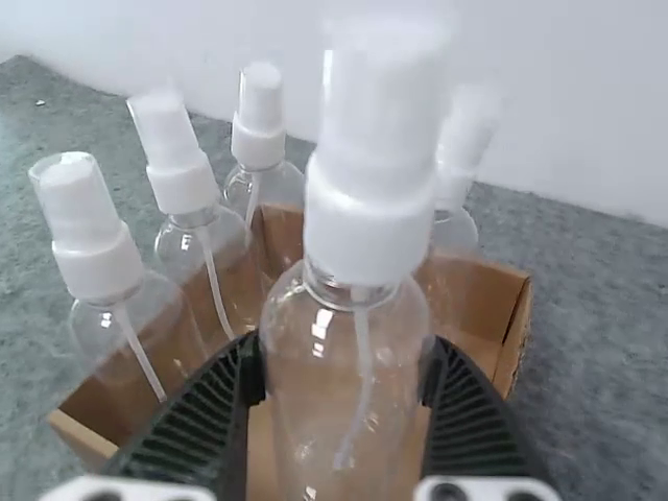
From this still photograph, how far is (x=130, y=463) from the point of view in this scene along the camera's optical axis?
80 mm

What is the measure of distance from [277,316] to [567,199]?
1.092 ft

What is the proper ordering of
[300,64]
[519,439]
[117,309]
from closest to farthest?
[519,439] < [117,309] < [300,64]

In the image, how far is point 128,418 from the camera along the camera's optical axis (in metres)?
0.225

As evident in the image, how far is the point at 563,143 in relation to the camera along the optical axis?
35.0cm

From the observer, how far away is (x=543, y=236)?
343 mm

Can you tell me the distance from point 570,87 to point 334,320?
0.301m

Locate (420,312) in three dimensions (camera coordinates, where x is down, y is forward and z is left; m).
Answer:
(0.015, 0.112, -0.018)

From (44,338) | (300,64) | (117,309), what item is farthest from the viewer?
(300,64)

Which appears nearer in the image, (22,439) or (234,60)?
(22,439)

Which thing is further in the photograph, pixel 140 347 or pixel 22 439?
pixel 22 439

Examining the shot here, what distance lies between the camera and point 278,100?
0.647ft

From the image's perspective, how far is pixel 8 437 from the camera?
233mm

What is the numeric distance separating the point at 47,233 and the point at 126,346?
238 millimetres

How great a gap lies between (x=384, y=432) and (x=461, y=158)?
10.0 cm

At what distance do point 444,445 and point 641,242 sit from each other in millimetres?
320

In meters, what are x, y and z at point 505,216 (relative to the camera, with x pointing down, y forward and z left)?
(-0.027, 0.362, -0.124)

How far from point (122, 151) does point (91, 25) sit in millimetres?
166

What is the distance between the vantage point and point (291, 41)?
0.397 m

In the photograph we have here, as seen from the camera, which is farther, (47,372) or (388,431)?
(47,372)

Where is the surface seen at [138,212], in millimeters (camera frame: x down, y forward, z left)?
(-31, 371, 161)

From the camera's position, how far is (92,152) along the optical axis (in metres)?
0.442

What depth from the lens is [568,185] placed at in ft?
1.207
